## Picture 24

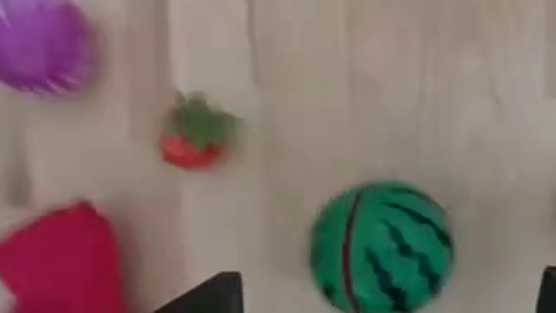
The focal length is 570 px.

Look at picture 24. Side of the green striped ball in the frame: right.
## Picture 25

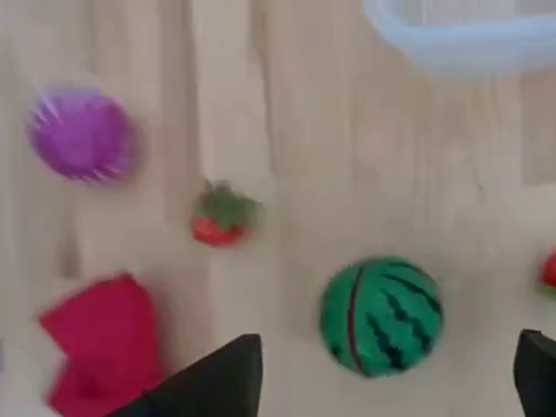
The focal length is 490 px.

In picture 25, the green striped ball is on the right.
